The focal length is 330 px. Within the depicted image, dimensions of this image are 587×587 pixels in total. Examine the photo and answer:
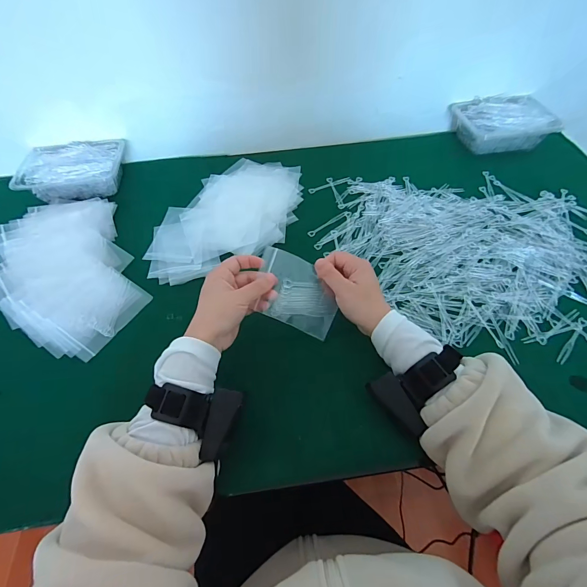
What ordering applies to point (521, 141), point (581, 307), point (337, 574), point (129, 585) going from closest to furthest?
point (129, 585) < point (337, 574) < point (581, 307) < point (521, 141)

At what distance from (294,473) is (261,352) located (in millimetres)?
182

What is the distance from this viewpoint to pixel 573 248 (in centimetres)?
50.5

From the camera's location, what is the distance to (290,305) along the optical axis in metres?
0.40

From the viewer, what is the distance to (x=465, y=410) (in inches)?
12.44

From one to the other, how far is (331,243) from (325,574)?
41.2cm

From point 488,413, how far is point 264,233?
15.19 inches

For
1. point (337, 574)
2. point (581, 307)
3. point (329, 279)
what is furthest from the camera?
point (581, 307)

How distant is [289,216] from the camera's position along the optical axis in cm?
57.4

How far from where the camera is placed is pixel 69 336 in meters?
0.44

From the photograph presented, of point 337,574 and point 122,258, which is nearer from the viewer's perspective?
point 337,574

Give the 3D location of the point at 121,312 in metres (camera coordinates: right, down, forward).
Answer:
(-0.242, 0.027, 0.468)

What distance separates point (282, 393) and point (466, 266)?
0.34 meters

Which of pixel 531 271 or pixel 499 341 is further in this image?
pixel 531 271

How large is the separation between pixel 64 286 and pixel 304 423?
0.40 metres

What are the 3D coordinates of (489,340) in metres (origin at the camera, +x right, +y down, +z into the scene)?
(0.251, 0.061, 0.425)

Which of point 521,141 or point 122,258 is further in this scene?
point 521,141

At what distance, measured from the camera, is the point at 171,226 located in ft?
1.83

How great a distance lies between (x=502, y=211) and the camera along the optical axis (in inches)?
22.10

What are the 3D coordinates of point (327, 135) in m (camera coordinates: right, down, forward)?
(0.088, -0.405, 0.851)

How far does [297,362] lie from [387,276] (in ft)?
0.63

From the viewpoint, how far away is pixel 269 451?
491 millimetres

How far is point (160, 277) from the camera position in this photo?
50.5 centimetres
